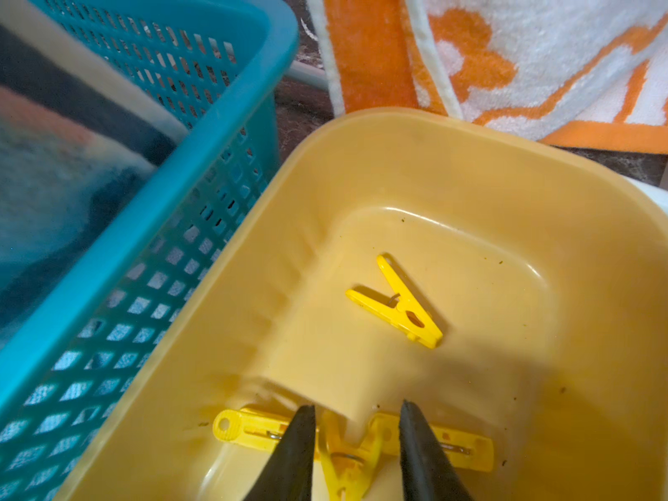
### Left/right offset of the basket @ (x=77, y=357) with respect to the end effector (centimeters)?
9.1 centimeters left

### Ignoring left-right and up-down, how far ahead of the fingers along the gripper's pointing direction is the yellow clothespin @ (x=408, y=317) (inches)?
2.6 inches

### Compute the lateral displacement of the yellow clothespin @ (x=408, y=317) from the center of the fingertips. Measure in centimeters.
3.0 centimeters right

